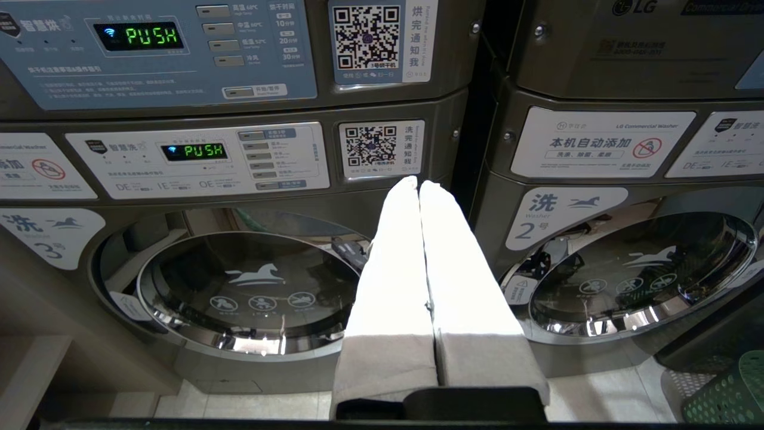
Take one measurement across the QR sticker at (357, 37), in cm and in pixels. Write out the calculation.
Real span ≈ 6.2 cm
Edges: (334, 37), (399, 37)
Span in pixels = 399 - 334 = 65 px
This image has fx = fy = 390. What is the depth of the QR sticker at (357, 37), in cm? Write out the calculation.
Distance from the camera = focal length × real span / span in pixels = 390 × 6.2 / 65 = 37.2 cm
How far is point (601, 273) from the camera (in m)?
0.750
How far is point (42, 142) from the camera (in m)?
0.432
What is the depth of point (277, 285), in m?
0.719
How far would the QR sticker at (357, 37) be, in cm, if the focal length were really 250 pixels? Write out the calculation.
Distance from the camera = focal length × real span / span in pixels = 250 × 6.2 / 65 = 23.8 cm
